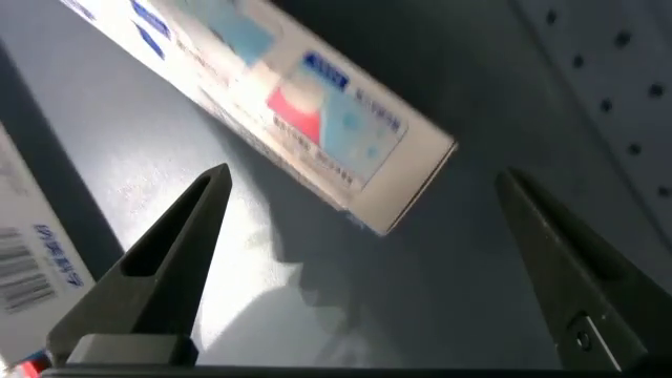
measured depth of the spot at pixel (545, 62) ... 175 mm
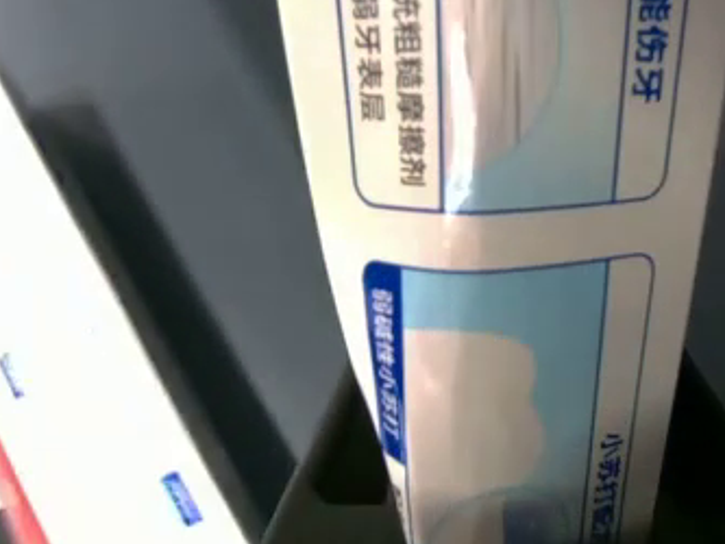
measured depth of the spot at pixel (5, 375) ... 202 mm
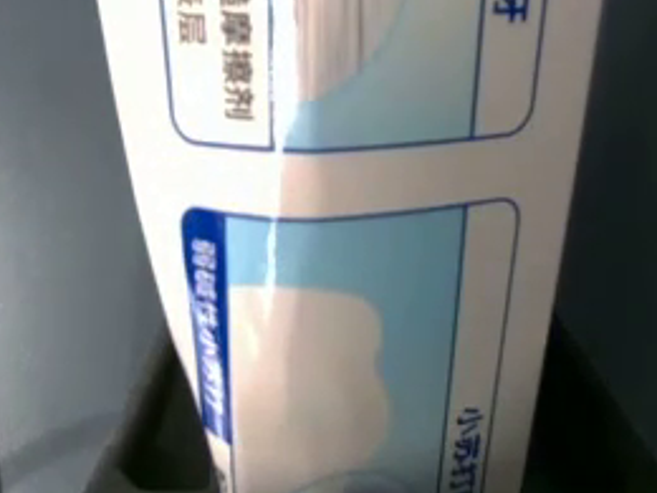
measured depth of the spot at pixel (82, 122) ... 174 mm
